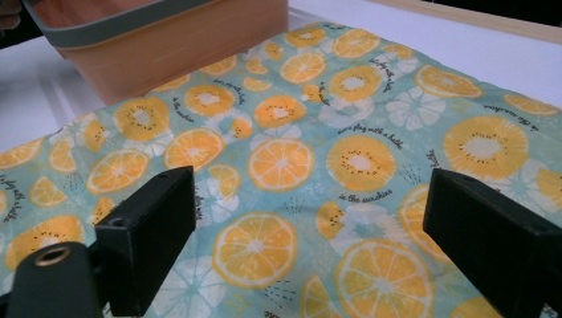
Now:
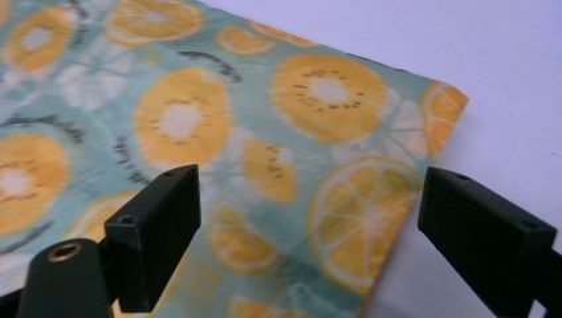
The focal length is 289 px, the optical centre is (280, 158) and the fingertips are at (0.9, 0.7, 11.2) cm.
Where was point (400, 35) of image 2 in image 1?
out of view
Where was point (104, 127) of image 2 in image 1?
[420, 142]
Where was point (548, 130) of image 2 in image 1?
out of view
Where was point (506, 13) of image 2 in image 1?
out of view
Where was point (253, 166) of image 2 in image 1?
[546, 187]
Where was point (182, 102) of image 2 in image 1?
[486, 136]
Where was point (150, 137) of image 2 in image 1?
[457, 153]
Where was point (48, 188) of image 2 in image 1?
[383, 170]
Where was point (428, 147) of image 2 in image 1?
out of view
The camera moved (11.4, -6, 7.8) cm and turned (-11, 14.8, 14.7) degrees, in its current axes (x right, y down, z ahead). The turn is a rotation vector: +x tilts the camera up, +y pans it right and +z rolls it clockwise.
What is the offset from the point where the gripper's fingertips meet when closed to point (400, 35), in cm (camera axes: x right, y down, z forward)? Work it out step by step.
In image 1: out of view, so can't triangulate
Depth ~ 17.5 cm
Right of the camera ~ 7.4 cm
Down from the camera ~ -7.6 cm
From the fingertips = (right, down, depth) - fingertips = (7.4, -7.6, 17.5) - (0.9, 0.7, 11.2) = (6.5, -8.3, 6.3) cm
Between the fingers? no
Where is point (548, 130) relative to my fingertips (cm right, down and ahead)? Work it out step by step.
In image 1: out of view, so can't triangulate
Depth ~ 13.4 cm
Right of the camera = (x - centre x) * depth / focal length = (548 - 280) * 13.4 / 289 = 12.4 cm
Down from the camera = (y - centre y) * depth / focal length = (130 - 158) * 13.4 / 289 = -1.3 cm
From the fingertips = (right, down, depth) - fingertips = (12.4, -1.3, 13.4) - (0.9, 0.7, 11.2) = (11.5, -2.0, 2.2) cm
Between the fingers? no
